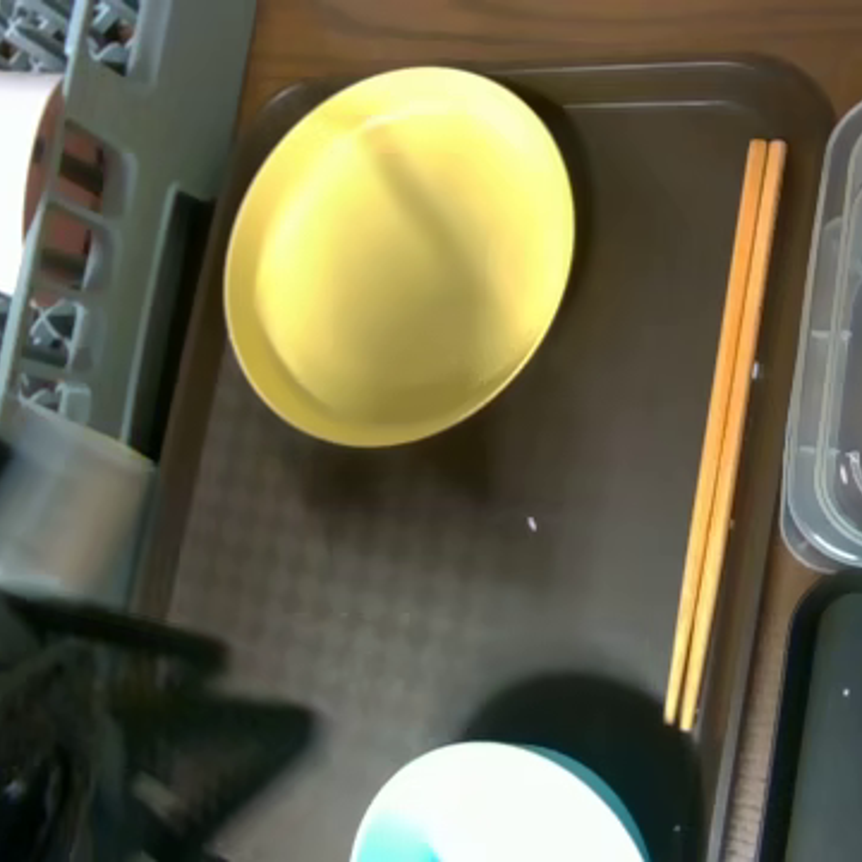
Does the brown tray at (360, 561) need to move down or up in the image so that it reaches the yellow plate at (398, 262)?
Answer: up
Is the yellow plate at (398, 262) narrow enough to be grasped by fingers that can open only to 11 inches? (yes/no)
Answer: Yes.
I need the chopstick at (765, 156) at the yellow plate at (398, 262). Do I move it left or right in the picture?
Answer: left
